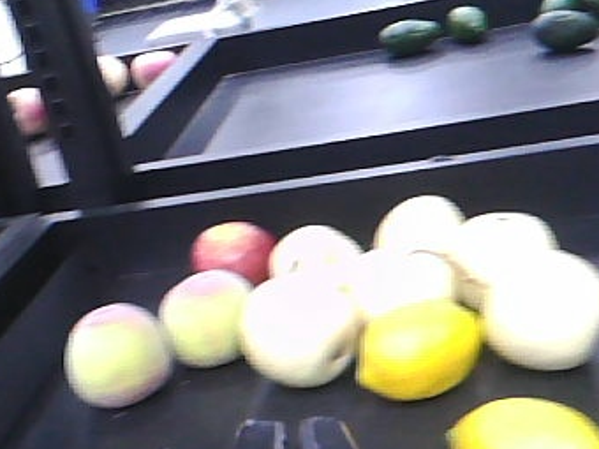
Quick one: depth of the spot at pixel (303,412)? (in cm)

Estimated at 61.0 cm.

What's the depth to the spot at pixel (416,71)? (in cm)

Estimated at 139.4 cm.

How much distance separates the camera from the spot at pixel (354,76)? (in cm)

The camera is 143.6 cm from the spot at pixel (354,76).

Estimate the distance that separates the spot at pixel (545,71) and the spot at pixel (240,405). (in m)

I'd say 0.812 m.

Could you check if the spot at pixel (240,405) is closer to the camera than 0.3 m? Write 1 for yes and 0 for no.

0

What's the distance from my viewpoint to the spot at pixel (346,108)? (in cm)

Roughly 128.4 cm from the viewpoint.

